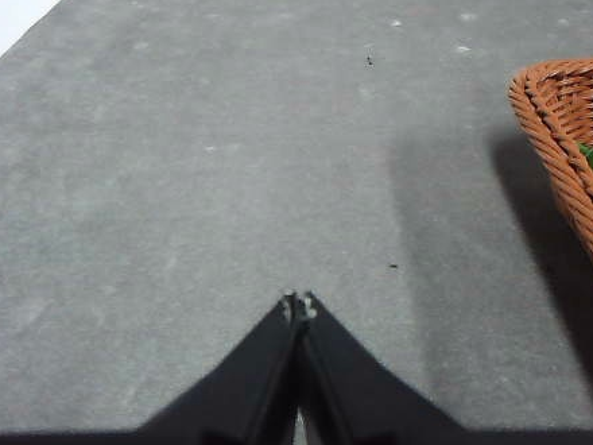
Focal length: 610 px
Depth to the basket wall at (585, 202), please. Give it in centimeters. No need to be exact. 23 centimeters
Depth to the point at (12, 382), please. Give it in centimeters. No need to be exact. 27 centimeters
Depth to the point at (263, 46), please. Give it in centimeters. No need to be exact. 54 centimeters
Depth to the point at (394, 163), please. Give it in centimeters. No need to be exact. 38 centimeters
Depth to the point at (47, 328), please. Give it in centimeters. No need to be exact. 29 centimeters
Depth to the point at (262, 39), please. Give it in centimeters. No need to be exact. 55 centimeters
